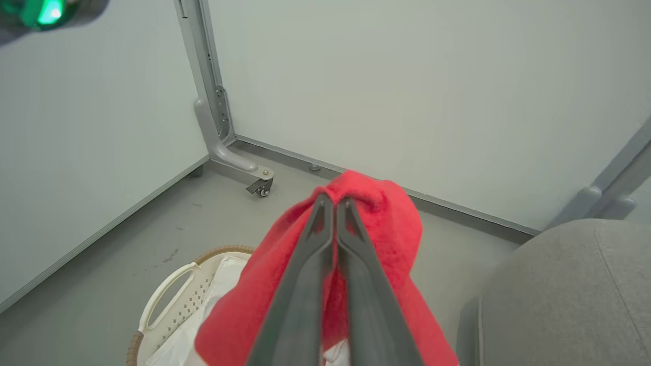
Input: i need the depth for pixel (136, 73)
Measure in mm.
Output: 502 millimeters.
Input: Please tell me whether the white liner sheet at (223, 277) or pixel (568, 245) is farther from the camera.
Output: The white liner sheet at (223, 277) is farther.
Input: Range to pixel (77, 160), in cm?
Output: 45.6 centimeters from the camera.
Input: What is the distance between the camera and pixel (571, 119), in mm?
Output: Somewhere near 462 millimeters.
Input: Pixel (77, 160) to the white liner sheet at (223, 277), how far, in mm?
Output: It's about 346 millimeters.
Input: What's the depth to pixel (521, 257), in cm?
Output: The camera is 37.6 centimeters from pixel (521, 257).
